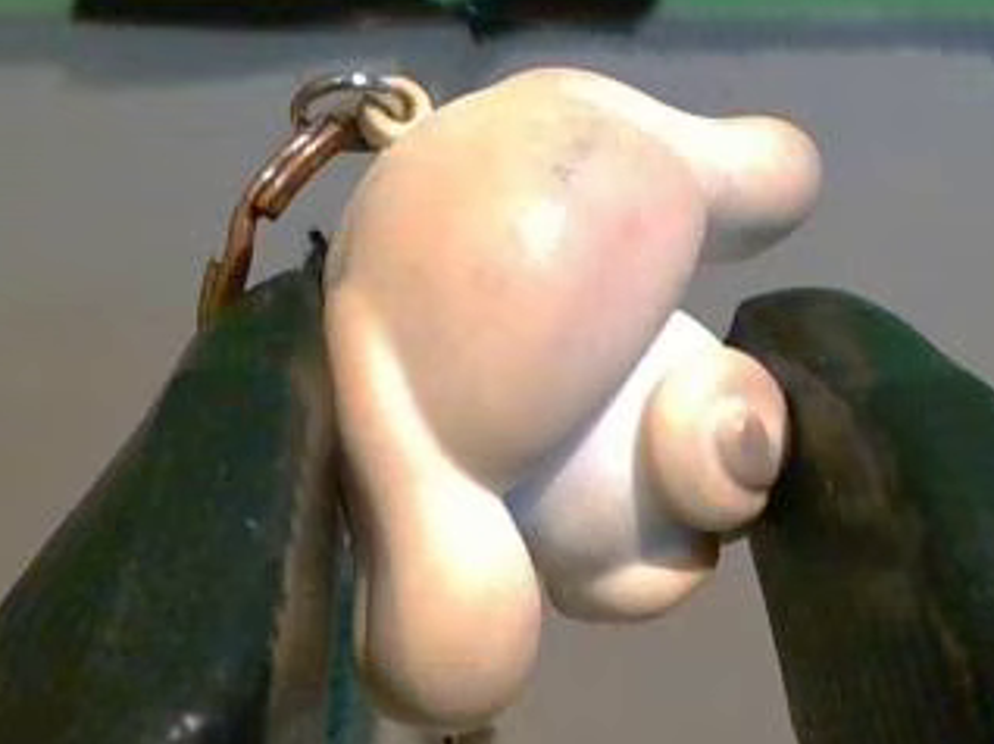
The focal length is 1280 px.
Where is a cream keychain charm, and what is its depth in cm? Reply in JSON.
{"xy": [536, 364], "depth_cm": 8.0}
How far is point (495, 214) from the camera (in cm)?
8.2
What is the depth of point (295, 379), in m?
0.079
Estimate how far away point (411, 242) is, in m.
0.084
